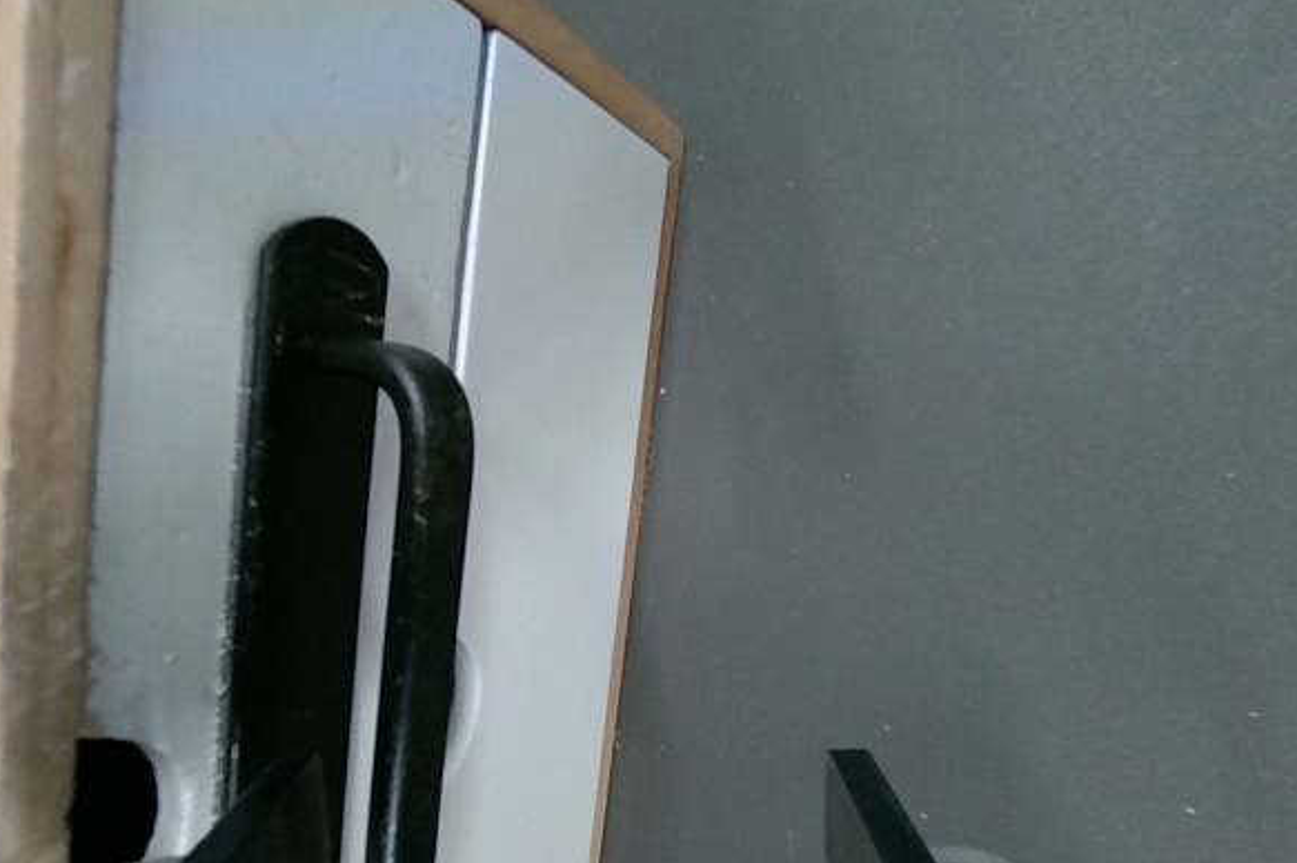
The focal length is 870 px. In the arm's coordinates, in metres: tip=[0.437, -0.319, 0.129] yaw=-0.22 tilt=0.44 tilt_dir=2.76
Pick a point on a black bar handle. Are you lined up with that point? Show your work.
Black bar handle: pixel (421, 675)
Spot straight below the gripper: (778, 658)
Gap right in the image ≈ -0.016 m
Gap up in the image ≈ 0.030 m
Image right, in the arm's axes = (cos(yaw), sin(yaw)) = (cos(-0.22), sin(-0.22)) = (0.976, -0.218)
Image up, in the arm's axes = (-sin(yaw), cos(yaw)) = (0.218, 0.976)
Move = gap right × image right + gap up × image up = -0.016 × (0.976, -0.218) + 0.030 × (0.218, 0.976) = (-0.009, 0.033) m
New position = tip + move = (0.437, -0.319) + (-0.009, 0.033) = (0.428, -0.286) m
Length of the move = √((-0.009)² + 0.033²) = 0.034 m
Lined up (within 0.02 m)? 0.034 ≥ 0.02, so no
